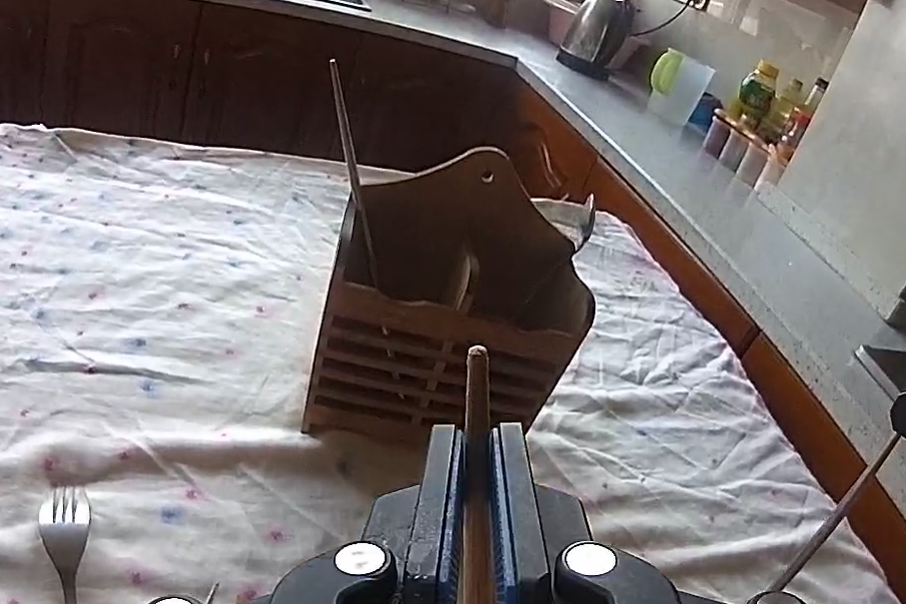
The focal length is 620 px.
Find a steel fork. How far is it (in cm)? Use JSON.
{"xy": [65, 538], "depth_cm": 23.7}
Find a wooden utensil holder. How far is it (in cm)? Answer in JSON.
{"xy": [446, 309], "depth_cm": 32.8}
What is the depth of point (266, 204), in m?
0.561
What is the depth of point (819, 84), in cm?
115.2
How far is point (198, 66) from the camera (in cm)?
116.2
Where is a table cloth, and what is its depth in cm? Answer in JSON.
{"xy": [100, 309], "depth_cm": 38.2}
